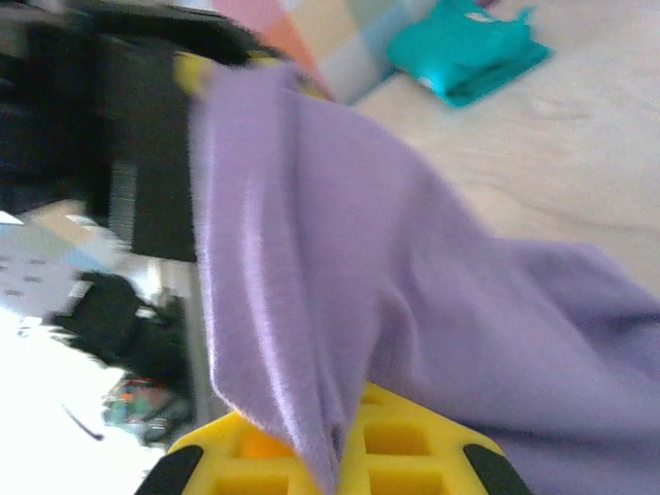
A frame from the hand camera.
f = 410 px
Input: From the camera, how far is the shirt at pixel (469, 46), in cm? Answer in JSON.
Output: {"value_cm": 51.0}
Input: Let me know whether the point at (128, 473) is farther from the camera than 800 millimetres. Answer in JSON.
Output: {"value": false}
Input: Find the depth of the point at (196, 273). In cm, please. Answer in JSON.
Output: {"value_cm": 59.1}
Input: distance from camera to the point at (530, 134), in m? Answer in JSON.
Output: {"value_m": 0.430}
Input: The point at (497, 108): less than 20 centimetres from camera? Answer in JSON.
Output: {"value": false}
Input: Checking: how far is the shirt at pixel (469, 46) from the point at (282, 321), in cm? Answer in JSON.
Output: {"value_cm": 55.3}
